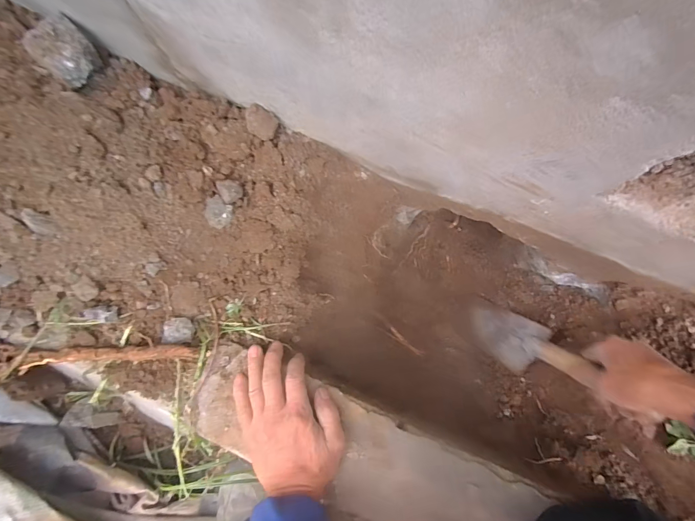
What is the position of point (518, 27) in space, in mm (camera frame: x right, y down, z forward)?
(88, -119, 183)

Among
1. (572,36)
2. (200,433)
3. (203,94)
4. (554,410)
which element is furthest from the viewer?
(554,410)

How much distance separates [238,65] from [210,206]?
16.4 cm

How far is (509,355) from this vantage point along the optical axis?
0.545 m

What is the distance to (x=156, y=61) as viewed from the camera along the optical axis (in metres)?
0.417

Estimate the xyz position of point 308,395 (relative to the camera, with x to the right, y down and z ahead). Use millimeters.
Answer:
(-44, 154, 394)

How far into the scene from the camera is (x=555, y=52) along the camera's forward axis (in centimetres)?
18.7

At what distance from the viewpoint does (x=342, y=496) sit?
384mm

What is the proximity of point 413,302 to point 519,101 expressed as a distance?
43.5 centimetres

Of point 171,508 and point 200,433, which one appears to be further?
point 171,508

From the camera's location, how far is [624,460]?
1.432 ft

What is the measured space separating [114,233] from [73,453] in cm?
30.9

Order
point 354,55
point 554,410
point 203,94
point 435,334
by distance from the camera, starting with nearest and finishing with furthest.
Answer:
point 354,55 → point 203,94 → point 554,410 → point 435,334

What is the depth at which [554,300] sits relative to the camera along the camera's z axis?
1.835 ft

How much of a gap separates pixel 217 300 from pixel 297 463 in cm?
21.3

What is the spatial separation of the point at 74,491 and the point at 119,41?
573mm

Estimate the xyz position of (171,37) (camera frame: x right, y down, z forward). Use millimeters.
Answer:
(-168, -213, 346)

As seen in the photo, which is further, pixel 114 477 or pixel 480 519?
pixel 114 477

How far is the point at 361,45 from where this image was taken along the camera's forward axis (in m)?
0.248

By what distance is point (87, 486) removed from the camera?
464 millimetres

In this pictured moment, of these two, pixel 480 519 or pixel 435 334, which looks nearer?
pixel 480 519

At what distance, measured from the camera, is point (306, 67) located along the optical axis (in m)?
0.304

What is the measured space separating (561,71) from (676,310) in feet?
1.404
